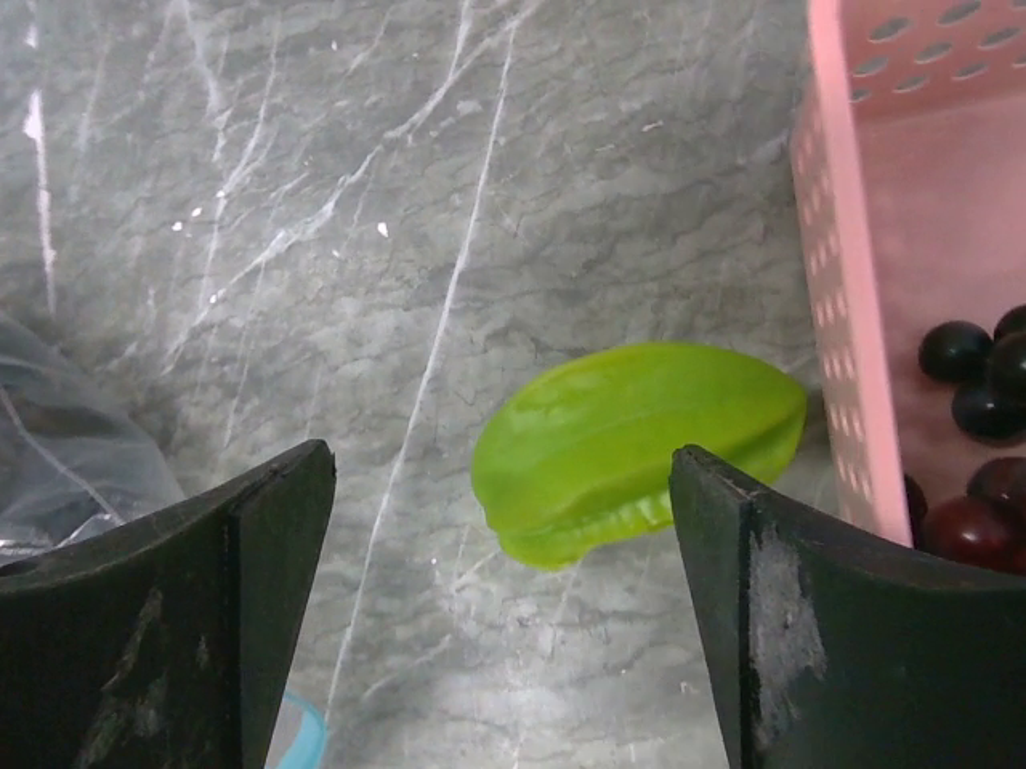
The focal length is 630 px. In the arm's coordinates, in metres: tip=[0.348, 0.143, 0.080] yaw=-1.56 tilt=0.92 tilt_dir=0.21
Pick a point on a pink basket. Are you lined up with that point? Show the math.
Pink basket: at (909, 132)
Where the gripper would land if it went straight down: (540, 441)
Gap right in the image ≈ 0.106 m
Gap up in the image ≈ 0.094 m
Image right, in the arm's axes = (cos(yaw), sin(yaw)) = (cos(-1.56), sin(-1.56)) = (0.011, -1.000)
Image up, in the arm's axes = (-sin(yaw), cos(yaw)) = (1.000, 0.011)
Move = gap right × image right + gap up × image up = 0.106 × (0.011, -1.000) + 0.094 × (1.000, 0.011) = (0.095, -0.105) m
Goal = tip + move = (0.348, 0.143) + (0.095, -0.105) = (0.443, 0.038) m
Distance to move = √(0.095² + (-0.105)²) = 0.142 m
Lined up (within 0.02 m)? 0.142 ≥ 0.02, so no
